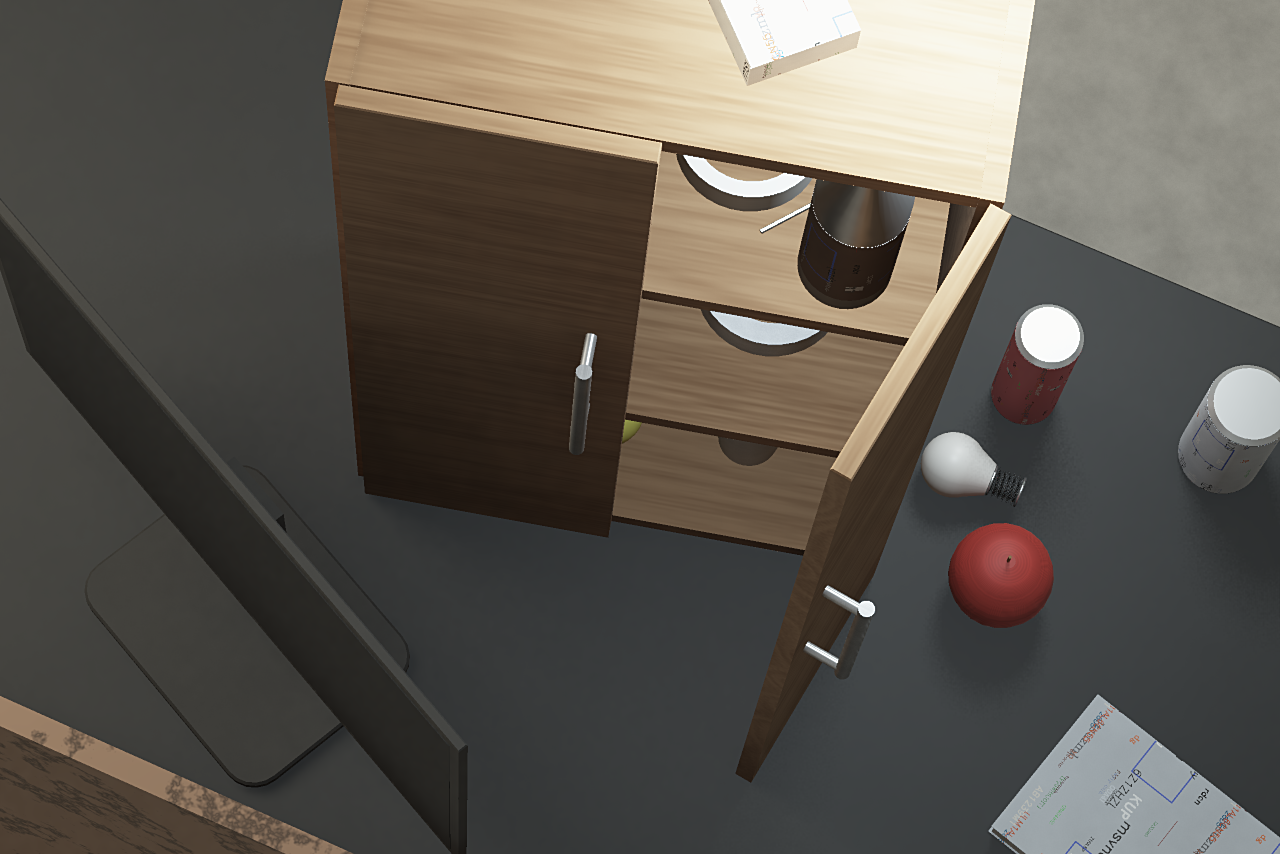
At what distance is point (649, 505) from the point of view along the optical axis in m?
2.685

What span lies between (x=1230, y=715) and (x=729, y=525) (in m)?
0.415

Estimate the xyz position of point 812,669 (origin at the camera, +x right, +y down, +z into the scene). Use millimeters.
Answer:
(130, 183, 2587)

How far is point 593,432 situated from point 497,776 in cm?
31.3

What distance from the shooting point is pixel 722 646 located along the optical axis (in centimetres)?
266.4

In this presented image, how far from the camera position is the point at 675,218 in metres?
2.259

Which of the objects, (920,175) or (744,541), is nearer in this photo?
(920,175)

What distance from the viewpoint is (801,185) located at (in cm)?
225.6

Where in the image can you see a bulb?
(966, 470)

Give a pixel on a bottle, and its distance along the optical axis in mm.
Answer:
(851, 243), 2141 mm

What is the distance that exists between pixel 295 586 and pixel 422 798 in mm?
228

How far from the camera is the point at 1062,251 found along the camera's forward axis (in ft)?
9.158

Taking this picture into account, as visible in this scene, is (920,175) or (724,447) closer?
(920,175)

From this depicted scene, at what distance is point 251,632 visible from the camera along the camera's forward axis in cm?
263.9

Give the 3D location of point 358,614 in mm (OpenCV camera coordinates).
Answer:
(-217, 144, 2648)

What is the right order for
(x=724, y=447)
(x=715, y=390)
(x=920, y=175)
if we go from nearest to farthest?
(x=920, y=175), (x=715, y=390), (x=724, y=447)

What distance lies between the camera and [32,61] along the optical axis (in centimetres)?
280.3

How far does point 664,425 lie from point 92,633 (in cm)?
49.7

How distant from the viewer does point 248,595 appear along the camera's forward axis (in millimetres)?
2515
